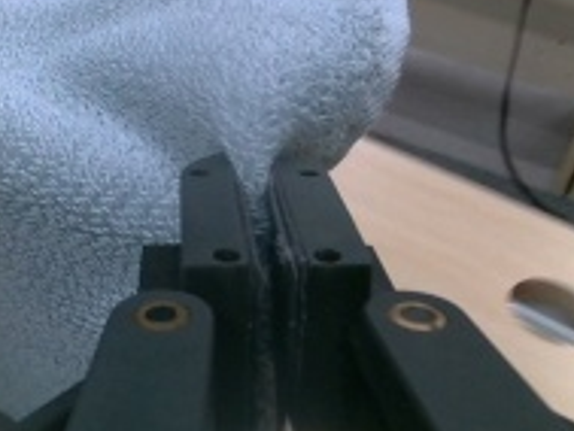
Which one is less deep in the scene, the point at x=56, y=377 or the point at x=496, y=311?
=> The point at x=56, y=377
Relative to the camera, is the point at x=344, y=232 nearer than the point at x=208, y=98?
=> Yep
Guess how far the point at x=119, y=74 is from the lens.
=> 0.166 m
